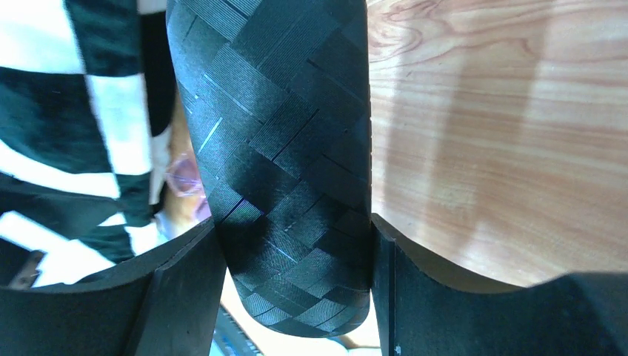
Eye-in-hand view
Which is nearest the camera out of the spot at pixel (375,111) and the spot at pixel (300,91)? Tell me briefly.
Closer: the spot at pixel (300,91)
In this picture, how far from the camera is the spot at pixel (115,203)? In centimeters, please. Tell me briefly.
27.5 cm or so.
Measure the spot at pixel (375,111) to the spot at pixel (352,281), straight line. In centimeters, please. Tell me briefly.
9.0 cm
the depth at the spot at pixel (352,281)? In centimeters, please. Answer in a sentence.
It's about 12.0 cm away.
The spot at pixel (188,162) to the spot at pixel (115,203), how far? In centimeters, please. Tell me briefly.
About 13.0 cm apart.
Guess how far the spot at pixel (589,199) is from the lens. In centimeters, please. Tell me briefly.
Depth: 10.8 cm.
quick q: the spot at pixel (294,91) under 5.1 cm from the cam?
no
